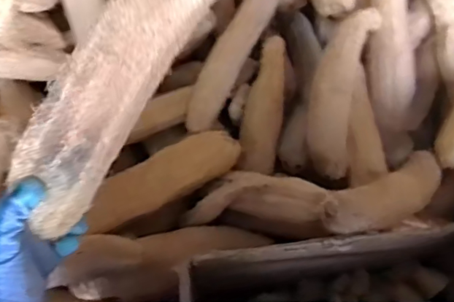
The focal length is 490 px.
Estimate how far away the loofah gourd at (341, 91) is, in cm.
83.5
